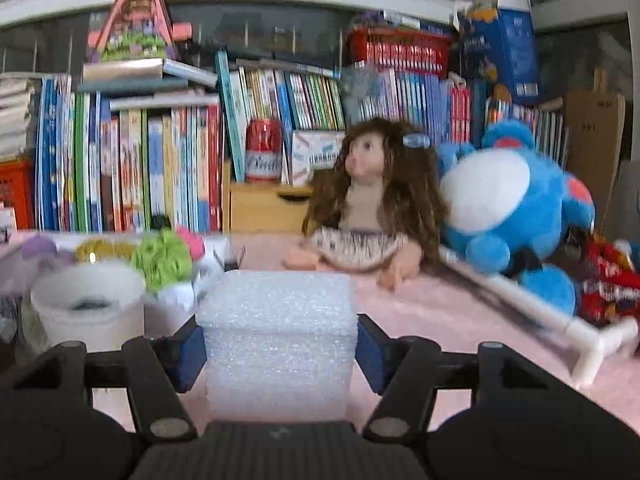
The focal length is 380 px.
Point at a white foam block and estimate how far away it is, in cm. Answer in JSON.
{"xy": [281, 334], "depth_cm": 11.7}
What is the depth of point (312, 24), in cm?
85.2
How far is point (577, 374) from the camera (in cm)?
24.2
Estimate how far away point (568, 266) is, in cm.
35.7
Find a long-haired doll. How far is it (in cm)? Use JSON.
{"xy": [376, 211], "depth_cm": 51.0}
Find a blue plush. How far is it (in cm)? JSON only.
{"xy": [511, 202], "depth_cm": 37.3}
